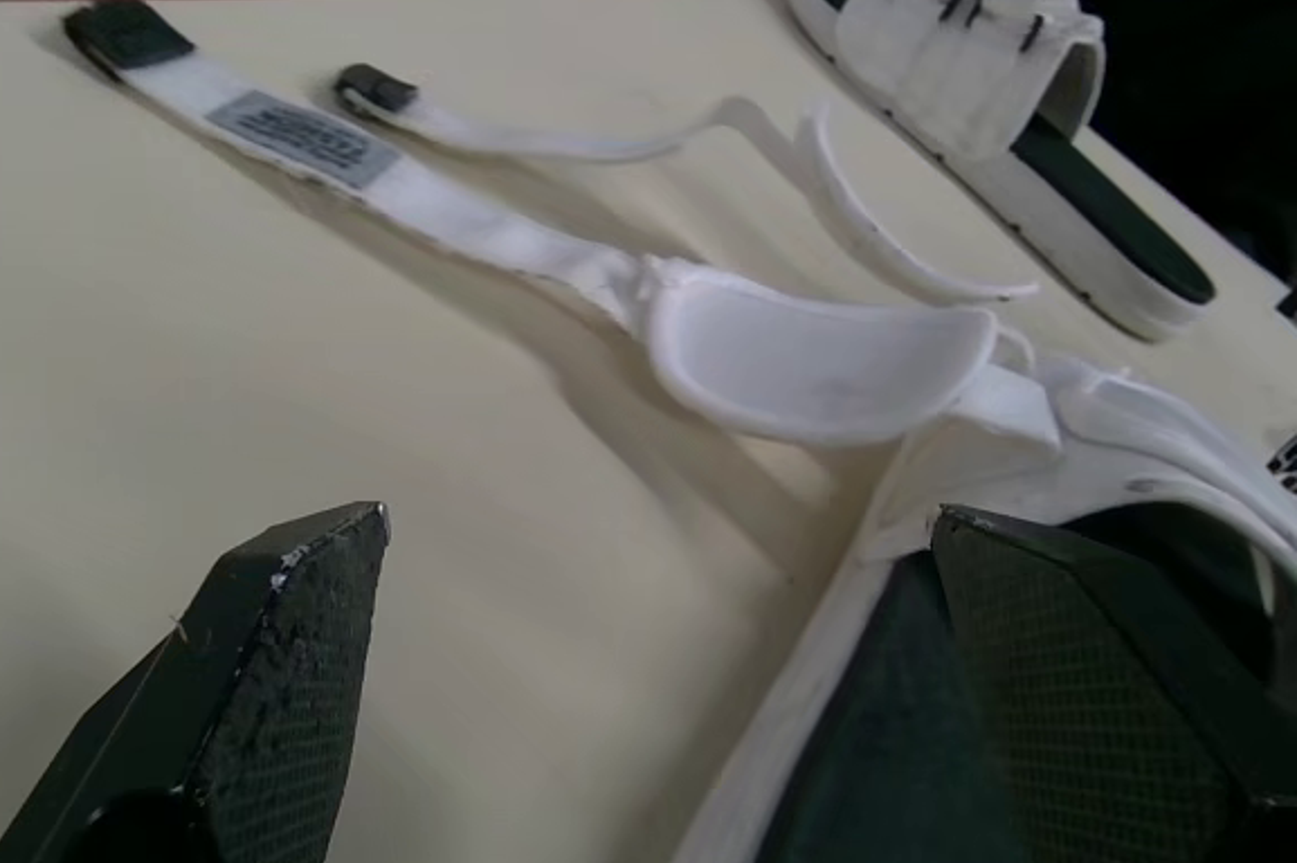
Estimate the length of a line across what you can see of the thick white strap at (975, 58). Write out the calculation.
Physical span ≈ 12.0 cm
Edges: (840, 50), (1102, 67)
Span in pixels = √((1102 - 840)² + (67 - 50)²) = 263 px
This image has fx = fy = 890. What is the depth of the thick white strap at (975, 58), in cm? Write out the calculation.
Depth = focal length · physical span / span in pixels = 890 · 12.0 / 263 = 40.6 cm
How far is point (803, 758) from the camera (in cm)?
15.1
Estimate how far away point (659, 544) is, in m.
0.18
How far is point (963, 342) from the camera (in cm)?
17.2
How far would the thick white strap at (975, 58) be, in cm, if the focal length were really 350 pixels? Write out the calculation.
Depth = focal length · physical span / span in pixels = 350 · 12.0 / 263 = 16.0 cm
